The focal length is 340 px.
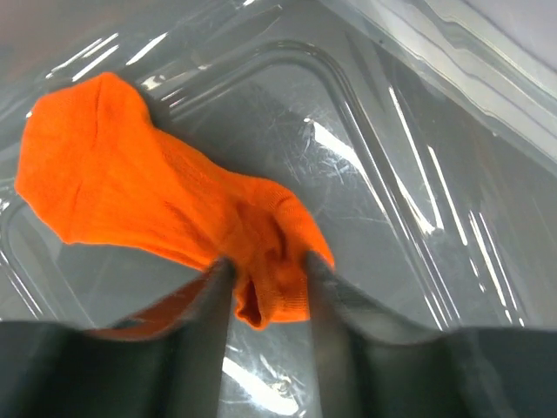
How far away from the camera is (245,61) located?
150 mm

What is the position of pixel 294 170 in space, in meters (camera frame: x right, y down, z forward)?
(0.007, -0.019, 0.158)

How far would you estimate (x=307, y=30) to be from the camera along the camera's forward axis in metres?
0.147

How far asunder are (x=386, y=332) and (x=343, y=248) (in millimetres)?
100

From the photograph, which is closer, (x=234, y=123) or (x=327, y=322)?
(x=327, y=322)

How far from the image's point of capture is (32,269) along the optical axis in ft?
0.562

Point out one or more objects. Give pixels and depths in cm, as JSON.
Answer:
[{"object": "orange sock", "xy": [131, 192], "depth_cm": 15.0}]

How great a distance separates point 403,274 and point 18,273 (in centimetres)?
19.4

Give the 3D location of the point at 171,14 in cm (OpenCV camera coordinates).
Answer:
(-4.7, -8.6, 14.7)

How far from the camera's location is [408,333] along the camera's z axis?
65 mm

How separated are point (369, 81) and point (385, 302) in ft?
0.345

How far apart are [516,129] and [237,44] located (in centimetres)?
13.0

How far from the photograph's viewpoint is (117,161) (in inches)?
5.81

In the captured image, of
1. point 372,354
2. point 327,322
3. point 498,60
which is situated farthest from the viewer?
point 498,60

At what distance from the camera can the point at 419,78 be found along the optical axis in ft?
0.489

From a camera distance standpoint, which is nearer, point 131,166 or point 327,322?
point 327,322

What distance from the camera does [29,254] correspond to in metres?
0.170

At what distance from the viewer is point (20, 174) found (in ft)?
0.493
